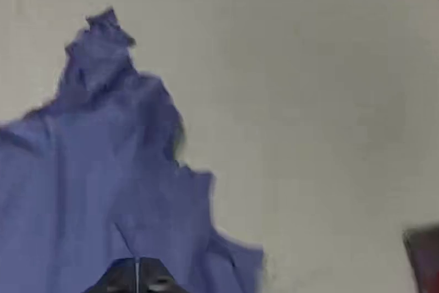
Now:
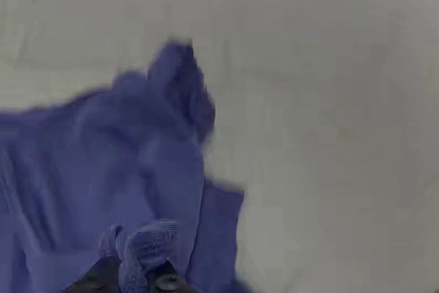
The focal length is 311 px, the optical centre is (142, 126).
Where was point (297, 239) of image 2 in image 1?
[259, 196]
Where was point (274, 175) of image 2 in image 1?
[234, 156]
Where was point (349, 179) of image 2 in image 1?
[296, 151]
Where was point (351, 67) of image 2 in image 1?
[291, 76]
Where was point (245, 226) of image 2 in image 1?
[216, 192]
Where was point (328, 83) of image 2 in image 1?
[272, 90]
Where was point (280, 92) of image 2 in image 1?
[233, 103]
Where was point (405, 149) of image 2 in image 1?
[345, 123]
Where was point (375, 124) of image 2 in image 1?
[314, 110]
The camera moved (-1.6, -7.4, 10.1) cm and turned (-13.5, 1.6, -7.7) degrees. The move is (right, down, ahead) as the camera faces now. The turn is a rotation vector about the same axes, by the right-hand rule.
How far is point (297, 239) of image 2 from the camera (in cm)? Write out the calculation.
In image 1: (259, 196)
Lens distortion: too large to triangulate
Depth ~ 21.4 cm
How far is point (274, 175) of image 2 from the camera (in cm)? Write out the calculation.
In image 1: (234, 156)
Lens distortion: too large to triangulate
Depth ~ 24.2 cm
